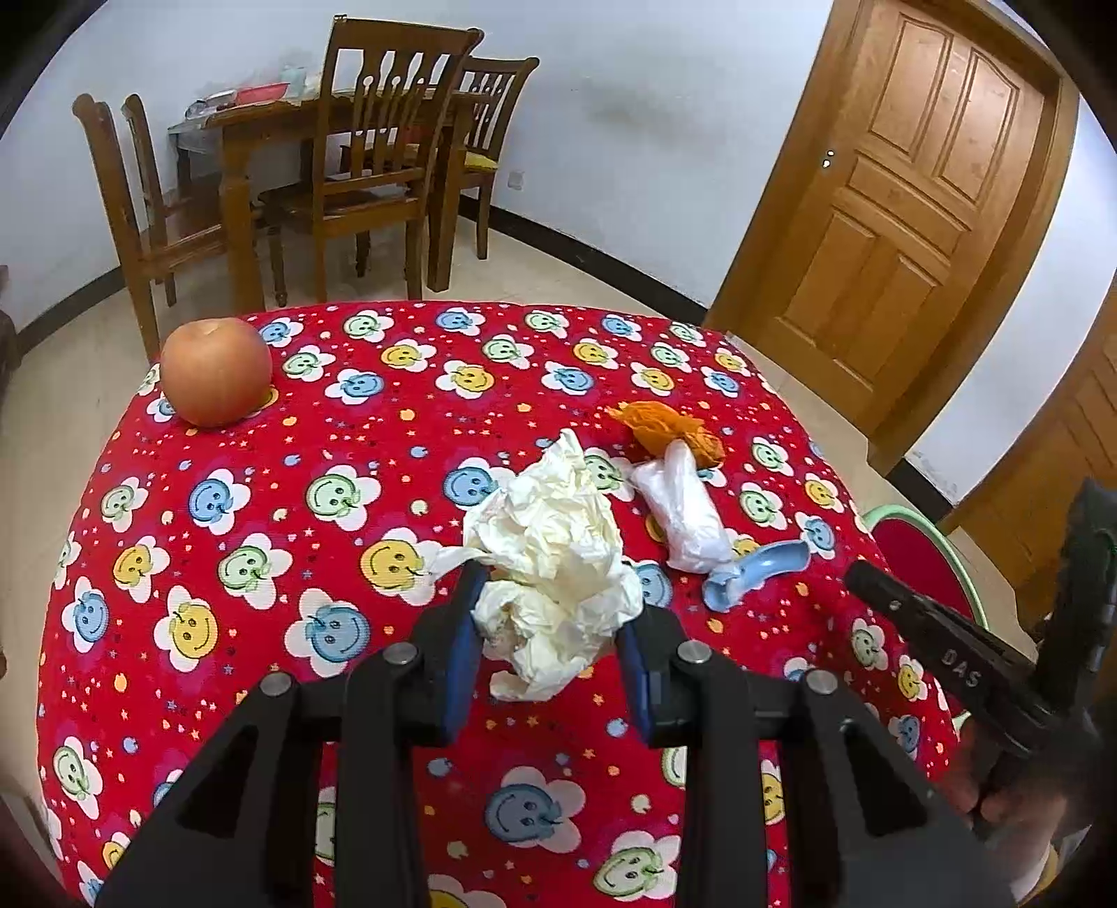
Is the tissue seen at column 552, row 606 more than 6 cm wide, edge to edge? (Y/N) N
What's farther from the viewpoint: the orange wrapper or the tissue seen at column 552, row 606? The orange wrapper
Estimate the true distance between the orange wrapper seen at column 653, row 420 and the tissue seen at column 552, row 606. About 15.4 cm
